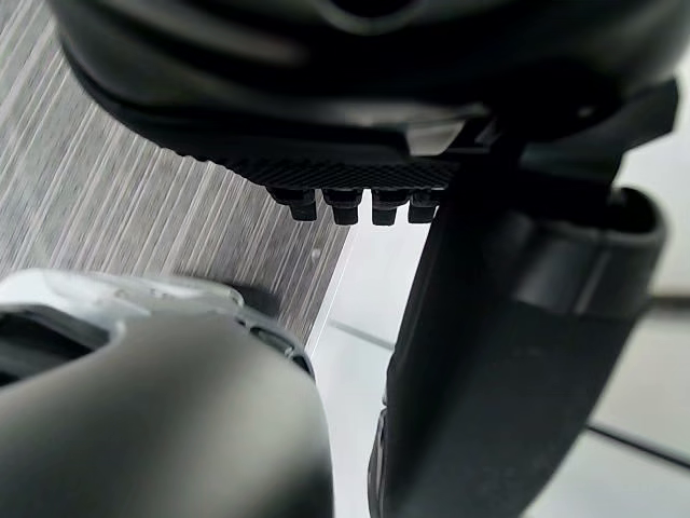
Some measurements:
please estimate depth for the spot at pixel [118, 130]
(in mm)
roughly 548 millimeters
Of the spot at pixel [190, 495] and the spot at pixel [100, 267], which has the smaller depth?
the spot at pixel [190, 495]
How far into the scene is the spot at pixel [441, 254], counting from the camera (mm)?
roughly 58 millimeters
